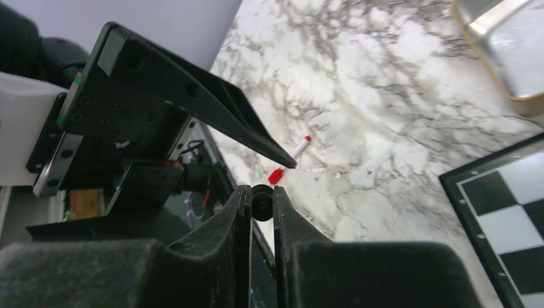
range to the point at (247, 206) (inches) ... 4
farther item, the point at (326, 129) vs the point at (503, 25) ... point at (326, 129)
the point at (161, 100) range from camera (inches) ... 7
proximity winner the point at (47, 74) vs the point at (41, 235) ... point at (41, 235)
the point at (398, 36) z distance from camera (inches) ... 13
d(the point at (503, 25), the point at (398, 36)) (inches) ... 4
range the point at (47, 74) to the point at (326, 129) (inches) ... 12
